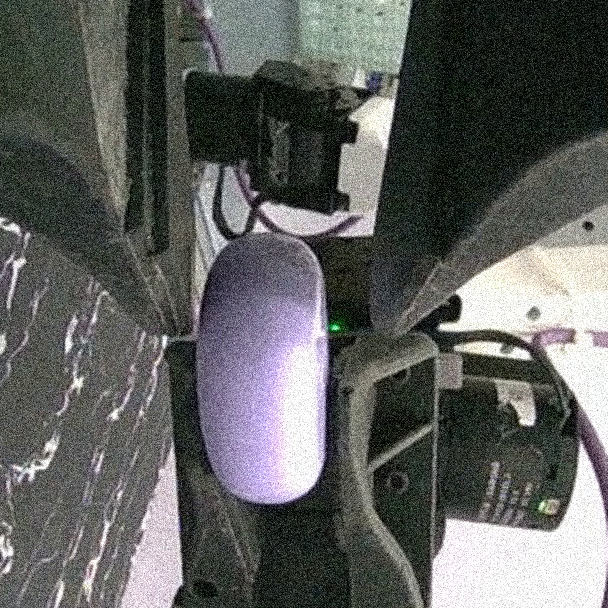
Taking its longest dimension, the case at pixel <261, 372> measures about 4.7 cm.
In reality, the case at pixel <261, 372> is 2.3 cm wide.
